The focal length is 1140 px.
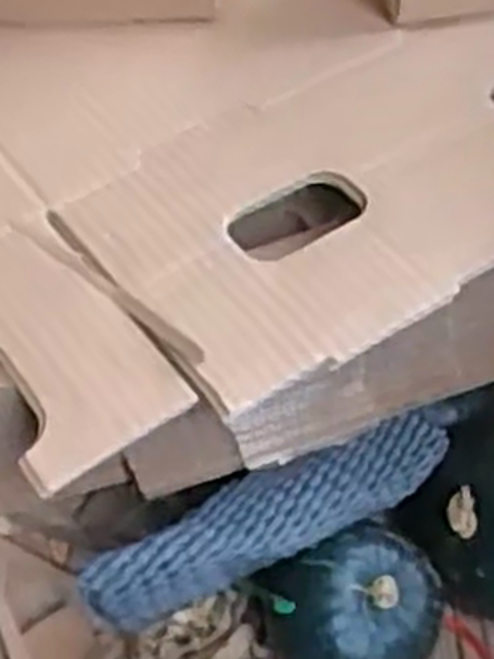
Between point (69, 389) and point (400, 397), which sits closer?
point (69, 389)

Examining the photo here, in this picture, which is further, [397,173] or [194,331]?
[397,173]

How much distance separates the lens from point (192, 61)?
565 millimetres

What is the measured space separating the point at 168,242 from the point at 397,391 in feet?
0.374

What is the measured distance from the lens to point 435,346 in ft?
1.575

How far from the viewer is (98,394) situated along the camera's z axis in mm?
420

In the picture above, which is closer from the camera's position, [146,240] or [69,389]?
[69,389]

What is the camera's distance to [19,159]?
1.714ft

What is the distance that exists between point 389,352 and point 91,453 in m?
0.138

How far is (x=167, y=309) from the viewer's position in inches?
17.58

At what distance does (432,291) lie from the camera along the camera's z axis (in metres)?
0.432

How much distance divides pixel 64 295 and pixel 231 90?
0.462ft

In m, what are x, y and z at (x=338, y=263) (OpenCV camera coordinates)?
(0.036, -0.026, 0.455)

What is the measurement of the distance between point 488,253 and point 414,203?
0.140 feet

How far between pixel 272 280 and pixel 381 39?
17.4 cm

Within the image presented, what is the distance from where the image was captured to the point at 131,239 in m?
0.477

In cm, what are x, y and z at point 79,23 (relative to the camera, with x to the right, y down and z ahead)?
(-8.5, -15.6, 59.2)

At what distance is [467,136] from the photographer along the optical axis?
0.500 meters

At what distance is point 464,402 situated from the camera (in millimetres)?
526

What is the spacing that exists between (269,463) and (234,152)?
0.139 metres

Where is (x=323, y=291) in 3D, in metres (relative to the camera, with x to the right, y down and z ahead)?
(0.030, -0.015, 0.445)
